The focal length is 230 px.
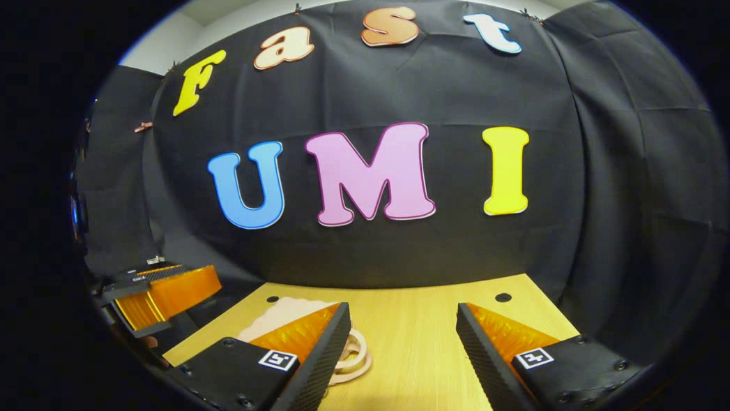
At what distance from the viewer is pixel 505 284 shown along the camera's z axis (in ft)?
2.091

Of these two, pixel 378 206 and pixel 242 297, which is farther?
pixel 242 297

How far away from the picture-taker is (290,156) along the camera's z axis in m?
0.674

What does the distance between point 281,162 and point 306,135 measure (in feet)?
0.422

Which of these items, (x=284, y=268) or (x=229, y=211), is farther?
(x=284, y=268)

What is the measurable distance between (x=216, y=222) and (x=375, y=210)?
62.8 centimetres

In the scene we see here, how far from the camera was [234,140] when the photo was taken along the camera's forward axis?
26.52 inches

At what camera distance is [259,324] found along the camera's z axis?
1.951 feet

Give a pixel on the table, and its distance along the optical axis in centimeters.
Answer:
(431, 321), 56.0 centimeters

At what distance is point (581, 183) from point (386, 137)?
0.753 m

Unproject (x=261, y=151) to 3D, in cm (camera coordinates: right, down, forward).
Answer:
(-35.4, -20.2, 67.6)

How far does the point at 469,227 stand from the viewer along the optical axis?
63.8cm

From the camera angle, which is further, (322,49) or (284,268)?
(284,268)

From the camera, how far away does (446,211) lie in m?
0.637

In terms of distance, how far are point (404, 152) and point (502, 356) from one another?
2.009ft

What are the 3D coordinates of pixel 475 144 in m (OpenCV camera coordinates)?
(0.323, -0.210, 0.584)

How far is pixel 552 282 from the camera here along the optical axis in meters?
0.626

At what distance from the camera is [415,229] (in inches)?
26.27
